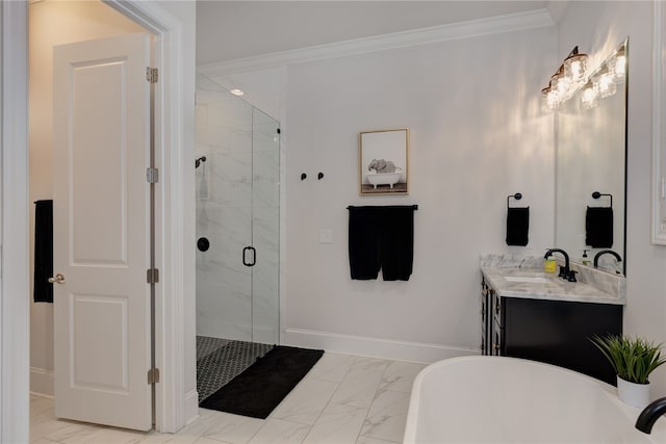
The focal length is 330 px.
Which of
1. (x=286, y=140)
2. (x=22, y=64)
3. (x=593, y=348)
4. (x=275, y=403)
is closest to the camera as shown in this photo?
(x=22, y=64)

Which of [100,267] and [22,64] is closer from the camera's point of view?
[22,64]

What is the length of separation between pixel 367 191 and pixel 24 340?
2.43 metres

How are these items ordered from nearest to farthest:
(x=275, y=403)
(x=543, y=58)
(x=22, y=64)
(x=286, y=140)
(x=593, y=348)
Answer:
(x=22, y=64) < (x=593, y=348) < (x=275, y=403) < (x=543, y=58) < (x=286, y=140)

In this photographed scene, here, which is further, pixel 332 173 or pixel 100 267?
pixel 332 173

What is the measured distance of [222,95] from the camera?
9.02 feet

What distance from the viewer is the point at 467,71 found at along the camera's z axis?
2.79 meters

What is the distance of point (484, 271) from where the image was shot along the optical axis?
2475 millimetres

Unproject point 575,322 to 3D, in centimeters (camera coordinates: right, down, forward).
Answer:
(123, 51, 169)

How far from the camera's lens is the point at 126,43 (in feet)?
6.11

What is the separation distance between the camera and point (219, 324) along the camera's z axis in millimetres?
2822

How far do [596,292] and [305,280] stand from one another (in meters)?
2.23

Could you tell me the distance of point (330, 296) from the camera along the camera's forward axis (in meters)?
3.15

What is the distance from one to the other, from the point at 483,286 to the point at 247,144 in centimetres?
229

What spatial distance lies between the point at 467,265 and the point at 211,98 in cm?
250

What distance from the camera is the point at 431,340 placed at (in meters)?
2.87

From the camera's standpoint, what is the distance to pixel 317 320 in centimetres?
318

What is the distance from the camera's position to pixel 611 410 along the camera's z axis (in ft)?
4.34

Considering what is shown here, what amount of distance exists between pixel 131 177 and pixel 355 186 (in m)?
1.80

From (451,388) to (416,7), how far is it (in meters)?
2.63

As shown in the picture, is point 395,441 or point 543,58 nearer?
point 395,441

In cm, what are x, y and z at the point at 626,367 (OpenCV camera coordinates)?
(115, 57, 129)

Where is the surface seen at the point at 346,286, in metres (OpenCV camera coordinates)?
(0.12, 0.60, 3.11)
